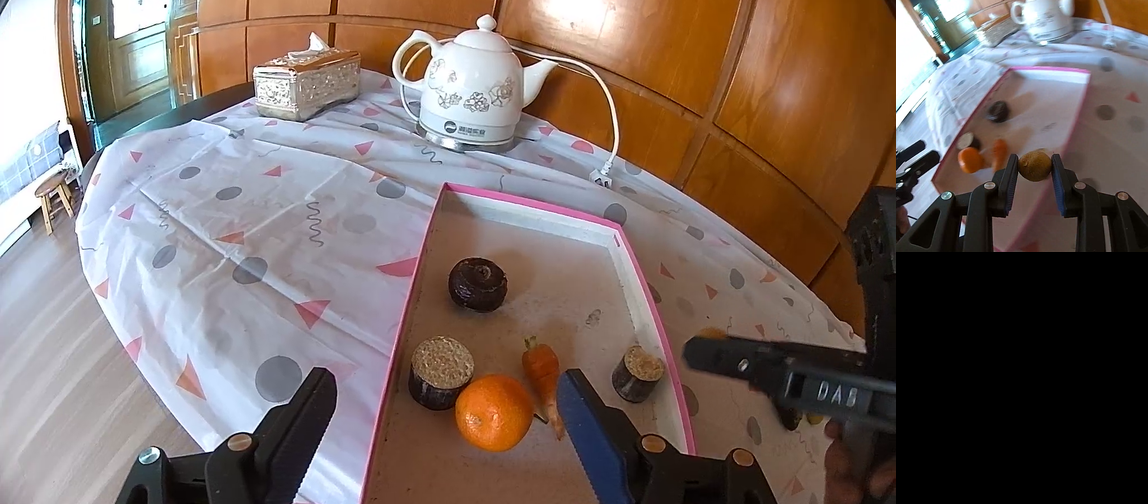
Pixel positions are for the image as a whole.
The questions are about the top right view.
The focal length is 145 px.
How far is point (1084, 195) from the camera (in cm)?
6.8
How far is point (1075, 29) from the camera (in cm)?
40.3
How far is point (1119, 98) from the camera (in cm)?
21.6
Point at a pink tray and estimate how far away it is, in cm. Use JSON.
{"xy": [1044, 71], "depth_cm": 28.2}
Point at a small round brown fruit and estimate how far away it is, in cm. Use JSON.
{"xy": [1035, 168], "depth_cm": 10.4}
